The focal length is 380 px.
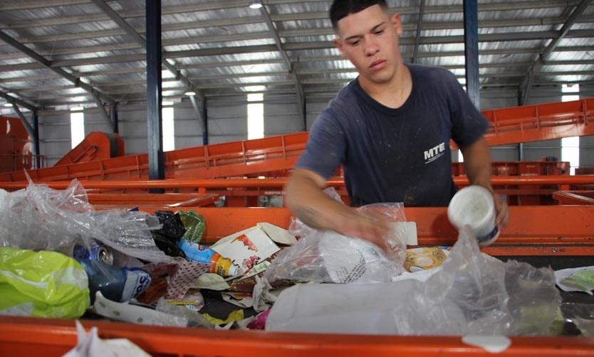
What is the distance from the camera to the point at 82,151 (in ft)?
25.7

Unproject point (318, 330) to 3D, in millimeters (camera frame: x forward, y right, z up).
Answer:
(738, 41, -298)

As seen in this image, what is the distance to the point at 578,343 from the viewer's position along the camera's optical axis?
1.78ft

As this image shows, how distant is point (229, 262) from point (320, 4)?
9.18 meters

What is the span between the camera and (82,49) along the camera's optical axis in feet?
38.2

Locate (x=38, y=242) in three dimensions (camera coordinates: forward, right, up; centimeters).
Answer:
(122, -84, -21)

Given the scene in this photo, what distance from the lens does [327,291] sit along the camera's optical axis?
917mm

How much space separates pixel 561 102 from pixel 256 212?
5.80 meters

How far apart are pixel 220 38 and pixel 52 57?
233 inches

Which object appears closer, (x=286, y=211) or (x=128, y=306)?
(x=128, y=306)

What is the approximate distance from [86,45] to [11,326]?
1329 centimetres

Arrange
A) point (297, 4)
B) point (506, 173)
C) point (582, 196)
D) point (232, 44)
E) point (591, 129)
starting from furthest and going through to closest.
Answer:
point (232, 44)
point (297, 4)
point (506, 173)
point (591, 129)
point (582, 196)

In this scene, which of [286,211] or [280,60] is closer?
[286,211]

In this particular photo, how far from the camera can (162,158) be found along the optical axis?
5996 mm

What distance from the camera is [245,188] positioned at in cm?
704

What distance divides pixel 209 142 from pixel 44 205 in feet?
50.4

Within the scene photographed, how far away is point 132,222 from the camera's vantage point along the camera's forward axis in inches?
56.7

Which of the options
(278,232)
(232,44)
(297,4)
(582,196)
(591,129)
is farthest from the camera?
(232,44)

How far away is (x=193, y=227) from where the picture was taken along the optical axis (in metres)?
1.93

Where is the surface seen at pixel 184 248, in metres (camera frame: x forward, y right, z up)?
(1.67, -0.50, -0.31)

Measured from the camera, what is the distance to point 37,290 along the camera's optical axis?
844 mm

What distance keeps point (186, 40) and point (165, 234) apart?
10.7 meters

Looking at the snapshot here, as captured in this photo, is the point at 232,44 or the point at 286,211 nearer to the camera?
the point at 286,211
